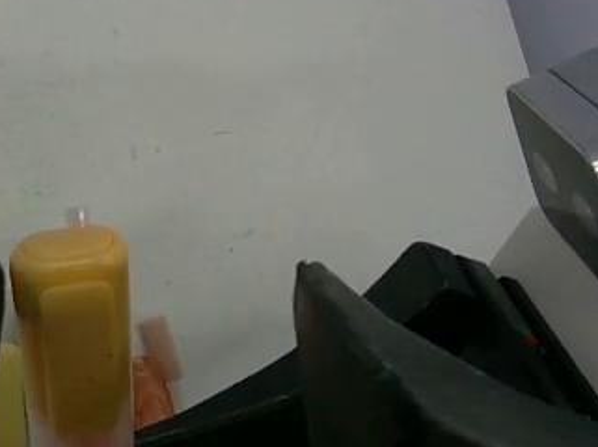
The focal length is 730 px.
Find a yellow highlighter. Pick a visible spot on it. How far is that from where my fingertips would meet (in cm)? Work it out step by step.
Where the fingertips would meet: pixel (159, 278), depth: about 14.8 cm
Yellow highlighter: pixel (69, 274), depth: about 13.8 cm
Ahead = object depth - fingertip depth = 13.8 - 14.8 = -1.0 cm
Right of the fingertips: about -1.7 cm
Down from the fingertips: about -0.2 cm
Straight-line distance = sqrt(ahead^2 + right^2 + down^2) = sqrt((-1.0)^2 + (-1.7)^2 + (-0.2)^2) = 2.0 cm
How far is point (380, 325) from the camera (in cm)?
11.0
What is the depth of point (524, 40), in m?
0.729
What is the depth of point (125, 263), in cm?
14.5
